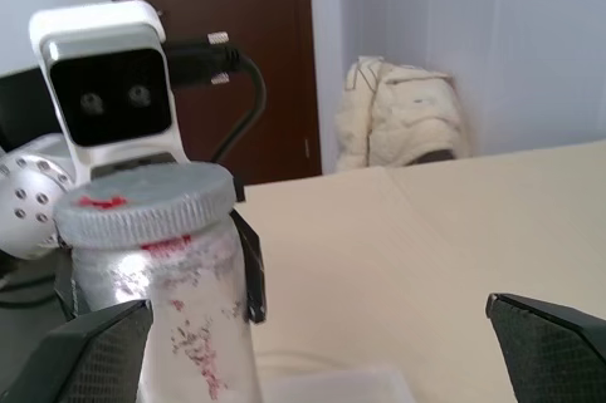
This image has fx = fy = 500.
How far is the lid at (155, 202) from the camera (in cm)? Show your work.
Real span ~ 5.1 cm
Edges: (57, 223), (233, 186)
Apparent span = sqrt((233 - 57)**2 + (223 - 186)**2) = 180 px
Distance from the camera = focal length * real span / apparent span = 500 * 5.1 / 180 = 14.2 cm
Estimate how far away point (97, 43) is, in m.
0.17
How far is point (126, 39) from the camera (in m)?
0.17
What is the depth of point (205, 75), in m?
0.21
